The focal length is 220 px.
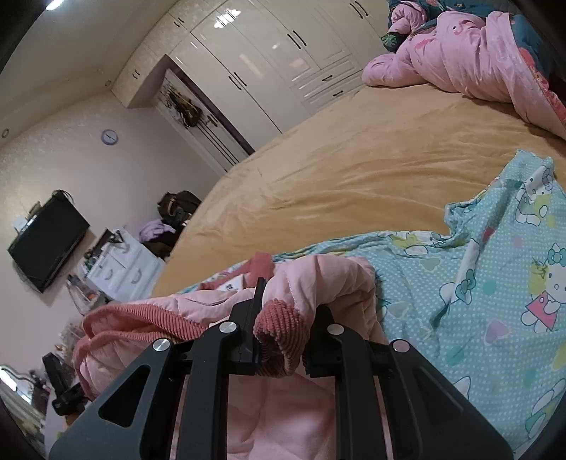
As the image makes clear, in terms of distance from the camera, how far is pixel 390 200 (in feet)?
1.176

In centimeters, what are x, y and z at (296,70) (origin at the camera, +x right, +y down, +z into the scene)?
(15.2, -168.2, 180.2)

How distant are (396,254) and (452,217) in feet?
0.313

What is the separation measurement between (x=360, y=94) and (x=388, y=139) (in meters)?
0.801

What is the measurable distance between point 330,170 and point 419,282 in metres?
0.448

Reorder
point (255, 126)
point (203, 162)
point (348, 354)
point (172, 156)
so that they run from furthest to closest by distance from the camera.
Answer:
point (203, 162), point (172, 156), point (255, 126), point (348, 354)

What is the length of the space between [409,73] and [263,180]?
87.5 centimetres

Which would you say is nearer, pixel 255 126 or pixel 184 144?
pixel 255 126

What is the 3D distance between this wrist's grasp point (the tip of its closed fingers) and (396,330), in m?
0.167

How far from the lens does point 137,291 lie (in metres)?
1.367

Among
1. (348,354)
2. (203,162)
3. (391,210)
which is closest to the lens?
(348,354)

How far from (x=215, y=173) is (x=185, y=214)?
145.5 cm

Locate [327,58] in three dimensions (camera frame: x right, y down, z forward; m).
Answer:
(0.469, -1.785, 1.663)

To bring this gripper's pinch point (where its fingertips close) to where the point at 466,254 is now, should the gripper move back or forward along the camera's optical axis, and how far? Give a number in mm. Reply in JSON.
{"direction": "forward", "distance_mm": 59}

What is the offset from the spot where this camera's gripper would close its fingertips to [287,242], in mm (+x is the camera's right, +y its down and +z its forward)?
(11, -16, 348)

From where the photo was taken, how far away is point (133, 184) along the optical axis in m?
1.999

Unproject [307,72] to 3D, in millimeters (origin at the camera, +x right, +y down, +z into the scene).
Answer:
(269, -1663, 1803)

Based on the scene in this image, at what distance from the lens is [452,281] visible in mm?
188

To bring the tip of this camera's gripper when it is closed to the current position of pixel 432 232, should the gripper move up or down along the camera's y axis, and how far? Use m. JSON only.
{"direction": "up", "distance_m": 0.037}

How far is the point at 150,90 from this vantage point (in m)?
2.185

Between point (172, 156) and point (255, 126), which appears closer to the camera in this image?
point (255, 126)

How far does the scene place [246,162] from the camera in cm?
148.2

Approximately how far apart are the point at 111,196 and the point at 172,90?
1.661 meters

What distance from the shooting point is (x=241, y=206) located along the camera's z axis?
85.1 cm

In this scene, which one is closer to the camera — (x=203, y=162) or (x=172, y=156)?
(x=172, y=156)

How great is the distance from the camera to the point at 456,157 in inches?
12.15

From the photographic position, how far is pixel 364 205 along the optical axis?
397 mm
